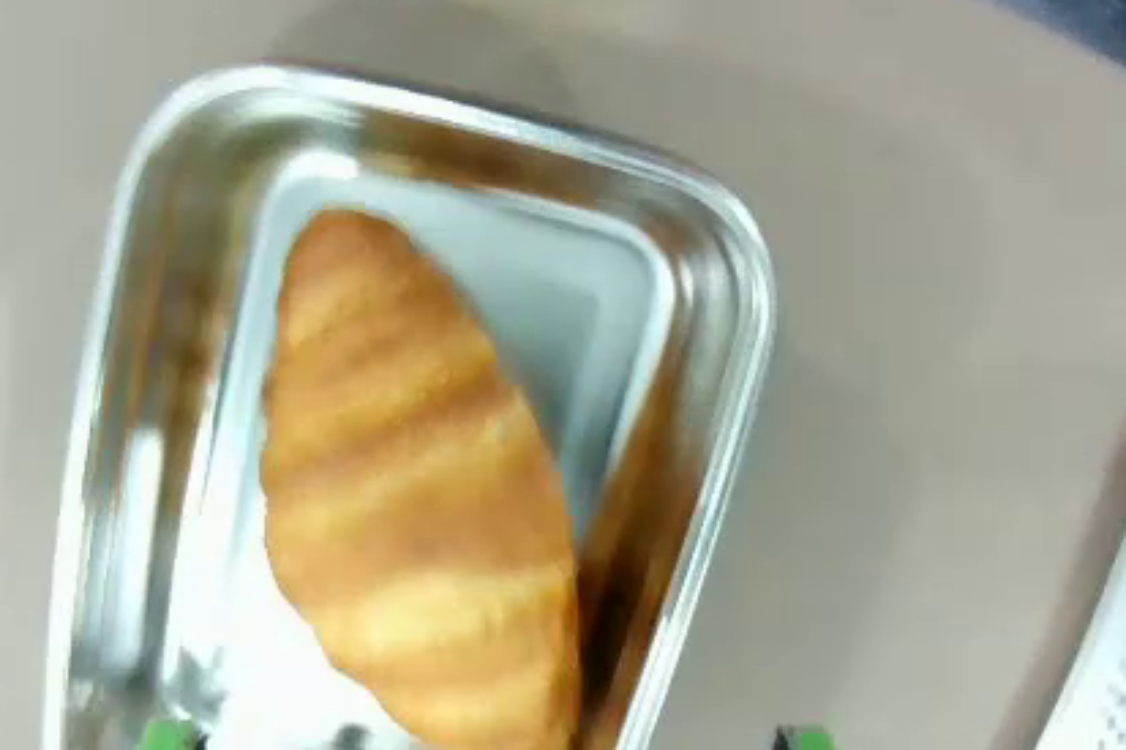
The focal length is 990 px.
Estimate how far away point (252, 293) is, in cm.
23.0
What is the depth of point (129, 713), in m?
0.235
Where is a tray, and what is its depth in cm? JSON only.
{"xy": [614, 271], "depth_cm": 22.6}
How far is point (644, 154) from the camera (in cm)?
17.3
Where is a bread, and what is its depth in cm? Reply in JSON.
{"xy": [421, 549], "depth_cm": 19.8}
